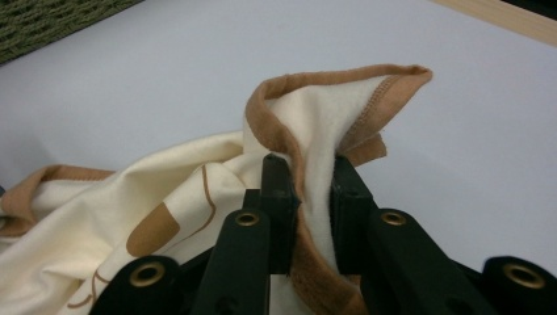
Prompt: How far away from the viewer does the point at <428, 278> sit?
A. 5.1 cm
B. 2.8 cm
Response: A. 5.1 cm

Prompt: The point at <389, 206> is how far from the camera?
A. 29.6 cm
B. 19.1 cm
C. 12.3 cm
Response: B. 19.1 cm

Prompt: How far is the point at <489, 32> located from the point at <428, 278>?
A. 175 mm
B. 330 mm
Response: B. 330 mm

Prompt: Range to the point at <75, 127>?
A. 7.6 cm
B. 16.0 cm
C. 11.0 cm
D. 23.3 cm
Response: D. 23.3 cm

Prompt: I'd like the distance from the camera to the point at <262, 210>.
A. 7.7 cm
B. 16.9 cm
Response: A. 7.7 cm

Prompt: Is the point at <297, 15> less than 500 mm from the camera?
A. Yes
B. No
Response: A. Yes

